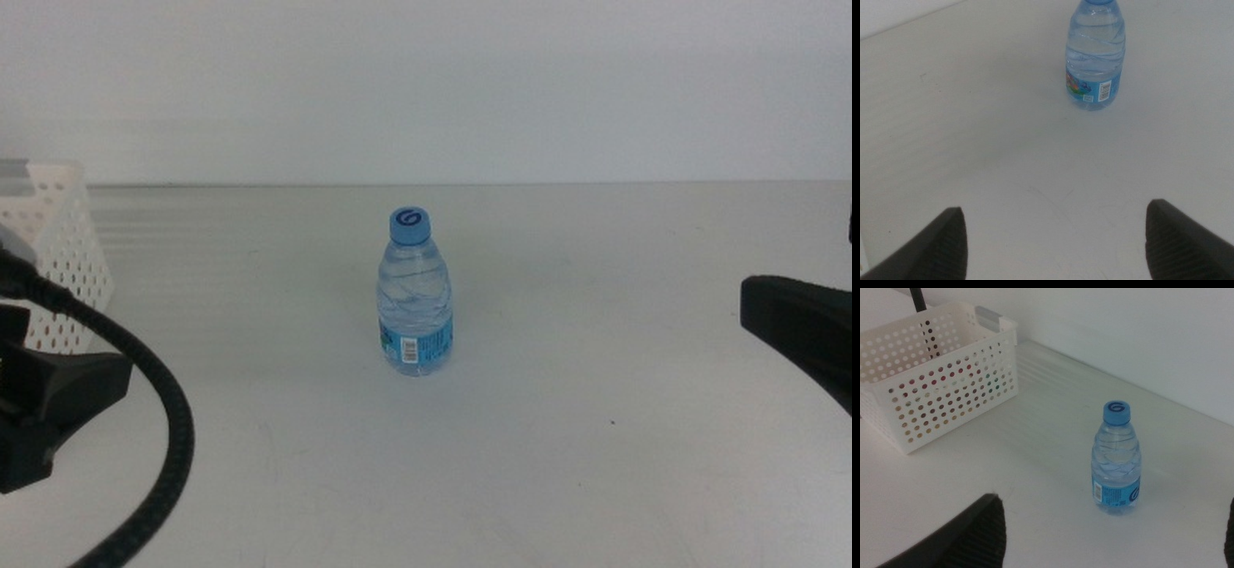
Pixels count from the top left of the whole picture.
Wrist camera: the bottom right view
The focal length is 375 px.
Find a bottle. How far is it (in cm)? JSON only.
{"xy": [1118, 459], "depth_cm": 45.4}
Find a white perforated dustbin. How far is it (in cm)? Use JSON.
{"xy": [928, 377], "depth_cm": 55.4}
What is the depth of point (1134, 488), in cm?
48.8
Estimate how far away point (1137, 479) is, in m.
0.49
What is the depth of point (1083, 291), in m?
0.72
